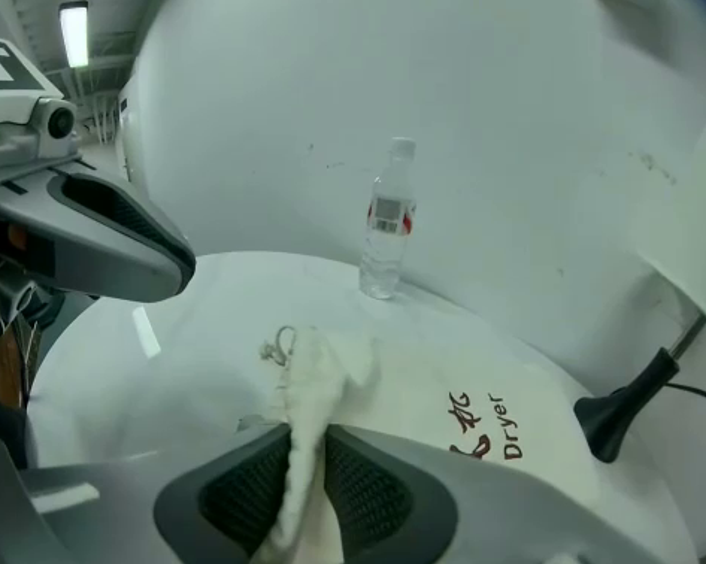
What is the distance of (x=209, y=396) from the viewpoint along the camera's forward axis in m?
0.17

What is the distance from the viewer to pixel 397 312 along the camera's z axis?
0.34 metres

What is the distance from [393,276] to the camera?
13.77 inches

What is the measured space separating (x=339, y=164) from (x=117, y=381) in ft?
1.66

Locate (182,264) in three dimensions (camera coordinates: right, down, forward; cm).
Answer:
(-8.8, -1.2, 9.8)

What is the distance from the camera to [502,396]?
0.23 meters

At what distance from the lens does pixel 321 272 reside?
1.373 ft

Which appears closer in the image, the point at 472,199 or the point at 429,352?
the point at 429,352

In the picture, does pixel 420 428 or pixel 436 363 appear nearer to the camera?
pixel 420 428

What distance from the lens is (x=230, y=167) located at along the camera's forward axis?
2.231 feet

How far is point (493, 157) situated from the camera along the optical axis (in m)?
0.29

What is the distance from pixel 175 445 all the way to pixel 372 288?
32.1cm

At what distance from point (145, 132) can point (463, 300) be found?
249.8cm

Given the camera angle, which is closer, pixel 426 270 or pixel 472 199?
pixel 472 199

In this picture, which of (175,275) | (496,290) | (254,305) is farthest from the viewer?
(496,290)

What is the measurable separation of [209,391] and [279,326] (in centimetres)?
12.1

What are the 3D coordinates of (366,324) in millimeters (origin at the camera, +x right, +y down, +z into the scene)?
(19, 57, 305)

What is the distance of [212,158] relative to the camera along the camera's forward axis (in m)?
0.74

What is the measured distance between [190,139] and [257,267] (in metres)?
0.94

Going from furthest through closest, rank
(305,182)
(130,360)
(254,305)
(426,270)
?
1. (305,182)
2. (426,270)
3. (254,305)
4. (130,360)

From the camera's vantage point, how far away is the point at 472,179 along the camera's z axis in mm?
315

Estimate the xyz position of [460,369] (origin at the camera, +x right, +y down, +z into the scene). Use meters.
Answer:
(0.135, 0.103, 0.257)

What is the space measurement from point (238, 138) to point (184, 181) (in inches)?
26.83
